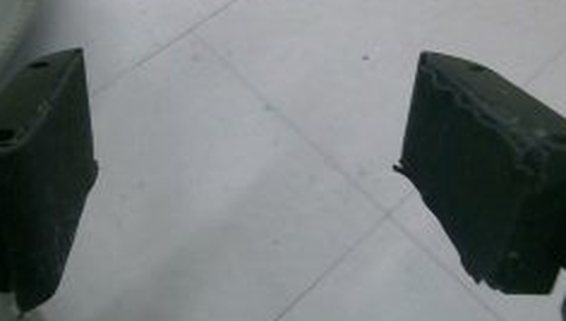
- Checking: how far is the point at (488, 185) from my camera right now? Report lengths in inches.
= 3.5
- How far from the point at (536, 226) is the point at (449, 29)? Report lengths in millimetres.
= 125
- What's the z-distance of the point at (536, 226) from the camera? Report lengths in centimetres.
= 8.3
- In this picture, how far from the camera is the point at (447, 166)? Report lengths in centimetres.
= 10.0
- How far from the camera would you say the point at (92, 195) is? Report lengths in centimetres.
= 15.4
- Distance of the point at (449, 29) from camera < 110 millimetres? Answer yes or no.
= No
